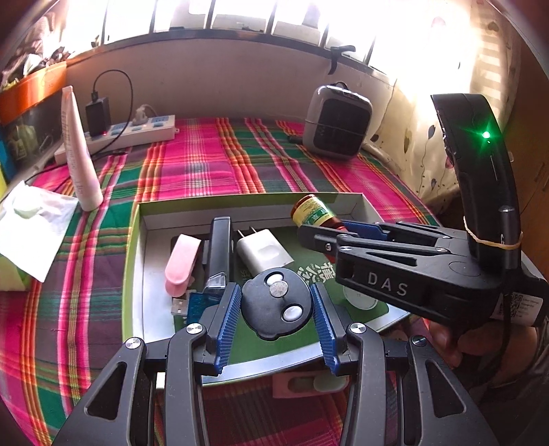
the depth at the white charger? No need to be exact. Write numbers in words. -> Seventeen centimetres
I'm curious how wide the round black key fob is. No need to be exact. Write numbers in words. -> Four centimetres
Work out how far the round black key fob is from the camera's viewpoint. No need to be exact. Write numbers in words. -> Eleven centimetres
